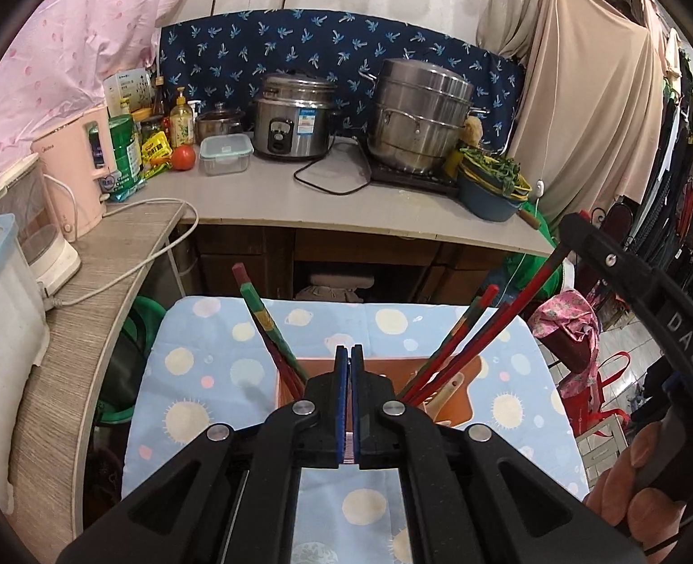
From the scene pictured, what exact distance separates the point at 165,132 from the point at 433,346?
37.11 inches

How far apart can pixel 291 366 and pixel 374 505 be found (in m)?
0.207

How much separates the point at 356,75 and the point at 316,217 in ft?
2.174

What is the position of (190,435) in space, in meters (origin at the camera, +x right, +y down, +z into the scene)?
(-0.193, 0.189, 0.263)

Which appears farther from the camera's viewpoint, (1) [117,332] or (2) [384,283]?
(2) [384,283]

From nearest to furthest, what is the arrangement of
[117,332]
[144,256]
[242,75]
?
[117,332] < [144,256] < [242,75]

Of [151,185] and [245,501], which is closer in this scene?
[245,501]

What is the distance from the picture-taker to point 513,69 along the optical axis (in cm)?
72.5

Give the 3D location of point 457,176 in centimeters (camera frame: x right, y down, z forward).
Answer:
(34.3, -32.9, 76.8)

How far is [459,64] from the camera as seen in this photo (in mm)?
759

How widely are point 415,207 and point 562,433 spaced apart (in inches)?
24.45

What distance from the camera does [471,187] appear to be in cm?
70.0

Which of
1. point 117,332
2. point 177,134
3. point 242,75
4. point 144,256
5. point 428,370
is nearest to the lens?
point 428,370

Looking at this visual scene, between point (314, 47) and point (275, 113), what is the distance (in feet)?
1.212

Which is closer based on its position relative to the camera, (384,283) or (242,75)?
(242,75)

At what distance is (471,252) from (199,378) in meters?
0.808

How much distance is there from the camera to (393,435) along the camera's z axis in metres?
0.070

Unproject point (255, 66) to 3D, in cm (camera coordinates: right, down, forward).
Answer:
(-33.1, -77.8, 73.9)

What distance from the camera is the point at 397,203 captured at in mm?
683

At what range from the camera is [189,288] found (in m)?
0.740

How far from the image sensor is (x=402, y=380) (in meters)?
0.256

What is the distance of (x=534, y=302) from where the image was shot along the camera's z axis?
3.101ft

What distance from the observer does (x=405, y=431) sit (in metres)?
0.066
